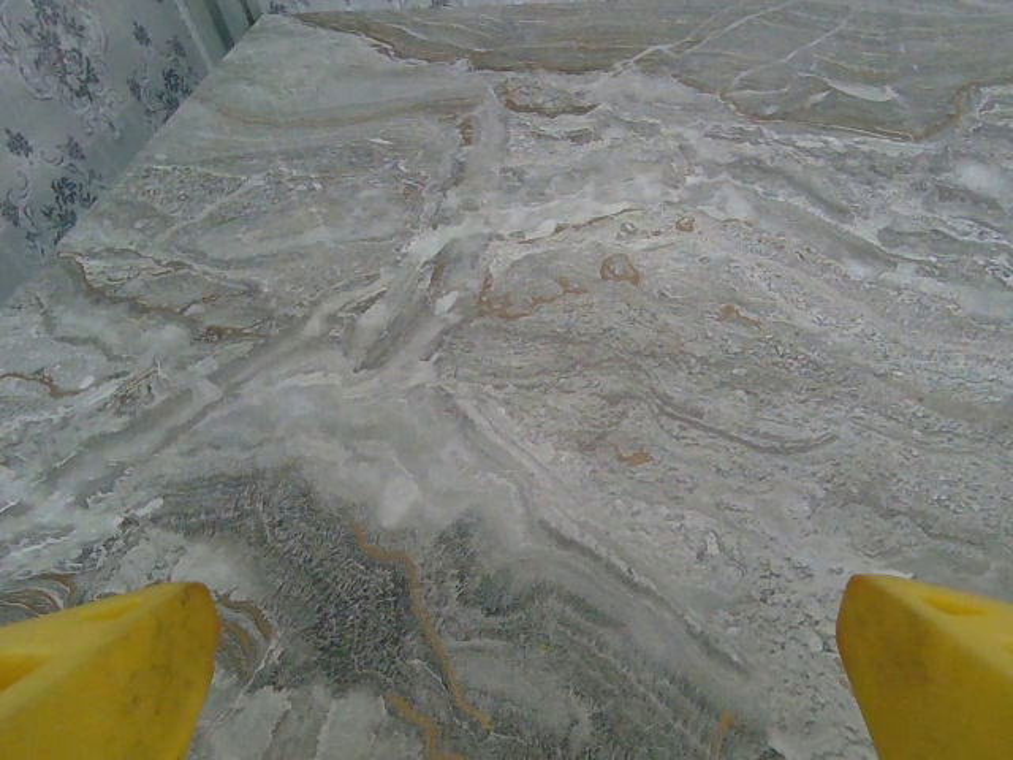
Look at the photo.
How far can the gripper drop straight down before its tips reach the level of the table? 5.7 centimetres
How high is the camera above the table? 15.2 centimetres
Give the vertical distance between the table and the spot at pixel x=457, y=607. 0.0 centimetres
